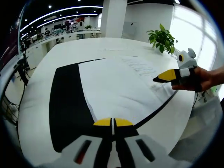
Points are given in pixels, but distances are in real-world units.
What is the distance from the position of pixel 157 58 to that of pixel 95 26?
7.21 metres

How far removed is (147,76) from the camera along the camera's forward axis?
0.872 feet

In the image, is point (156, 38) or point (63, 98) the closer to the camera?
point (63, 98)

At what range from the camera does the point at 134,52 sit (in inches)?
19.86

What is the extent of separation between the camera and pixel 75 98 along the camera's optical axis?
0.17m

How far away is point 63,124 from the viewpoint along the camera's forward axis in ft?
0.38

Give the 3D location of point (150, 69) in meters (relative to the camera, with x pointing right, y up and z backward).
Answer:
(0.178, 0.067, -0.312)

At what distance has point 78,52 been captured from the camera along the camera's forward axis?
0.41 meters

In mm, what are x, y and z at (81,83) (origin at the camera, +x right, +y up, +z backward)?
(-96, 2, -211)

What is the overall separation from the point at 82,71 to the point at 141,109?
0.759ft

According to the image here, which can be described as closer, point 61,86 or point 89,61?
point 61,86

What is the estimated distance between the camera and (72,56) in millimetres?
355

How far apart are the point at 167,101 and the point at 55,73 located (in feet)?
1.43

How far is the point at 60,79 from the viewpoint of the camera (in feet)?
0.69

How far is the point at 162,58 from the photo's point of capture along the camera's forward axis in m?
0.58

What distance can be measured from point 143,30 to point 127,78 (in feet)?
9.86

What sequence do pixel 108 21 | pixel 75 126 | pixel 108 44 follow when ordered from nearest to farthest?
pixel 75 126
pixel 108 44
pixel 108 21
